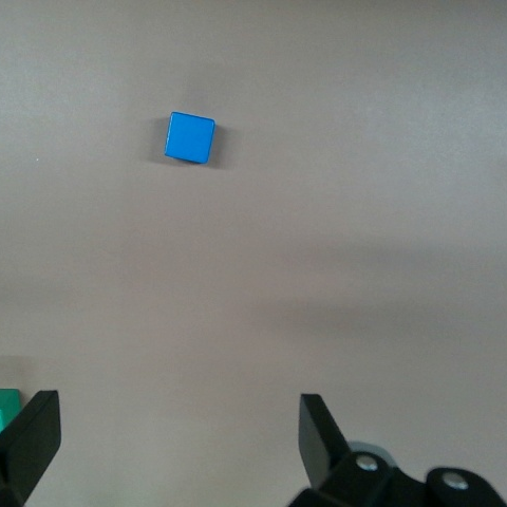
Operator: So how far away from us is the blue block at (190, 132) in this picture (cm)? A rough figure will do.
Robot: 45 centimeters
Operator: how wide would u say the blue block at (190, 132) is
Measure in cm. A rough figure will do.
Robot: 5 centimeters
